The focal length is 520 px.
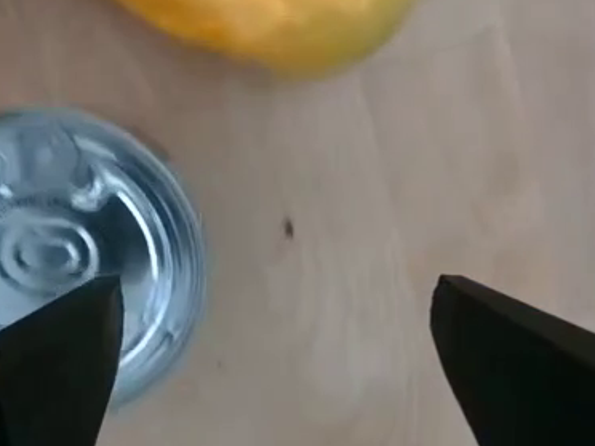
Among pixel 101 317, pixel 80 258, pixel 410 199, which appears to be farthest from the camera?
pixel 410 199

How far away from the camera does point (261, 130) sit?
16.1cm

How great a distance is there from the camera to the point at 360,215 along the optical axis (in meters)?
0.171

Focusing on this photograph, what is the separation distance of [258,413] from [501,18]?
150mm

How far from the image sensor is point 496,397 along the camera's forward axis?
8.9cm

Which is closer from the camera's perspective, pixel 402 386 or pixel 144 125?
pixel 144 125

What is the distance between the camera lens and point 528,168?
0.176 meters

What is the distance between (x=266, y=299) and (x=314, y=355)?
2.6 centimetres

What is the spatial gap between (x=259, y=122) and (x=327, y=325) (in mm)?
71

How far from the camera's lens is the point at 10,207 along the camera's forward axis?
114mm

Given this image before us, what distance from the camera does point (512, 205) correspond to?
177 mm

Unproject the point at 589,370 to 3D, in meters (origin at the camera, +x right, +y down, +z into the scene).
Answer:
(0.036, 0.019, 0.071)

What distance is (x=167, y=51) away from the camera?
152 millimetres

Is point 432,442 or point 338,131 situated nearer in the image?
point 338,131

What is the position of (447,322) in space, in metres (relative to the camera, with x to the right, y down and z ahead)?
(0.028, 0.019, 0.103)

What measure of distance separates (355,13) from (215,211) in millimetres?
75

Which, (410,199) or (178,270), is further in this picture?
(410,199)

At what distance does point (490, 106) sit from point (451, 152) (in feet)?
0.060

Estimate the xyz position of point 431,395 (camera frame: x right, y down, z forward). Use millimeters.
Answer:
(45, 59, 186)

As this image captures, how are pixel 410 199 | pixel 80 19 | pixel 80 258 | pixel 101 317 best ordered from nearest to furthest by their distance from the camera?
pixel 101 317 → pixel 80 258 → pixel 80 19 → pixel 410 199

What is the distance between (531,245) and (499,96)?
0.050 metres

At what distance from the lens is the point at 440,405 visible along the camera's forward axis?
18.7cm

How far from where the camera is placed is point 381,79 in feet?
0.536
